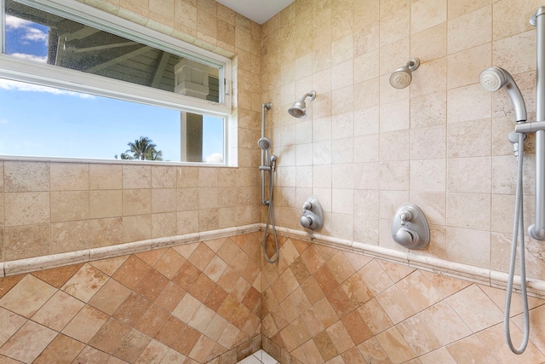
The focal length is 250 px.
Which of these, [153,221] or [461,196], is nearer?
[461,196]

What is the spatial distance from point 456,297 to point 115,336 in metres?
1.72

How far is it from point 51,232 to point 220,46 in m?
1.52

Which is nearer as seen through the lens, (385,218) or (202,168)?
(385,218)

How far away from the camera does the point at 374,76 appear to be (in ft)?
4.44

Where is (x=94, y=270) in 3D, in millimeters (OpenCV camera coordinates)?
(-925, 461, 1312)

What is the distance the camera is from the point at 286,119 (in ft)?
5.94

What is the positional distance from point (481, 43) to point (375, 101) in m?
0.46

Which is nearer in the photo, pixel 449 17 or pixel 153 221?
pixel 449 17

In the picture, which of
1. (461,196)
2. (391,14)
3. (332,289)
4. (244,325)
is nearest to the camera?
(461,196)

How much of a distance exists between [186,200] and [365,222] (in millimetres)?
1100

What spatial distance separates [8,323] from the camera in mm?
1111

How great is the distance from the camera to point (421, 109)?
1.20 m

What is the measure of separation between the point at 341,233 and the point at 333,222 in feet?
0.26

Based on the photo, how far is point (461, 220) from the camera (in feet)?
3.59

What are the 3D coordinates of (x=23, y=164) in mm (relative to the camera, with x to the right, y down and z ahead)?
(-1133, -77, 1146)

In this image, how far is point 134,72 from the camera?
5.05 ft

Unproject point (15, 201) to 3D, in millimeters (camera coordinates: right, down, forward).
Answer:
(-1152, 88, 1130)

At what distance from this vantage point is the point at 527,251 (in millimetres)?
951

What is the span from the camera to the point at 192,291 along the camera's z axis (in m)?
1.63

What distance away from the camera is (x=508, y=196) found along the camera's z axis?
0.98 meters

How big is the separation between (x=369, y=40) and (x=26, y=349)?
7.43ft

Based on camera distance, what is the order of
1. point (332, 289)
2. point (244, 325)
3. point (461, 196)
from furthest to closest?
point (244, 325) > point (332, 289) > point (461, 196)
